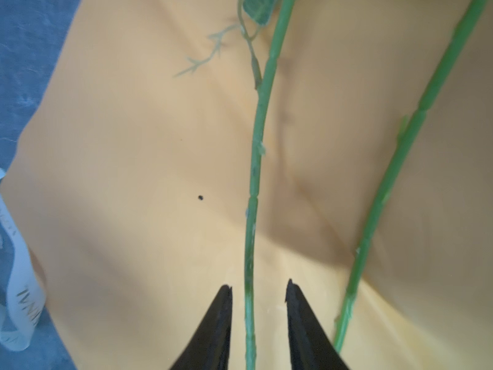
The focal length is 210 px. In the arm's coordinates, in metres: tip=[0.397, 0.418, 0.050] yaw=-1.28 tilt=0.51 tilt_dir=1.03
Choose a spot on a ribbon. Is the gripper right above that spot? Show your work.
Ribbon: pixel (22, 289)
Spot straight below the gripper: (273, 264)
Offset right in the picture ≈ -0.251 m
Offset up in the picture ≈ -0.062 m
Picture right, in the arm's axes = (cos(yaw), sin(yaw)) = (cos(-1.28), sin(-1.28)) = (0.287, -0.958)
Picture up, in the arm's axes = (-sin(yaw), cos(yaw)) = (0.958, 0.287)
Move = offset right × picture right + offset up × picture up = -0.251 × (0.287, -0.958) + (-0.062) × (0.958, 0.287) = (-0.131, 0.223) m
Goal = tip + move = (0.397, 0.418) + (-0.131, 0.223) = (0.266, 0.641) m
Distance to move = √((-0.131)² + 0.223²) = 0.259 m
Lined up (within 0.02 m)? 0.259 ≥ 0.02, so no
